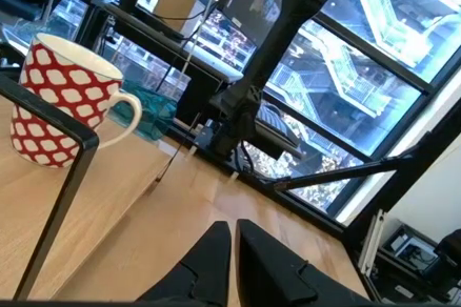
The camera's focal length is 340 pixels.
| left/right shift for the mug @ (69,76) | left by 11 cm |
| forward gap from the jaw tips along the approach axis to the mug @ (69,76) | 18 cm |
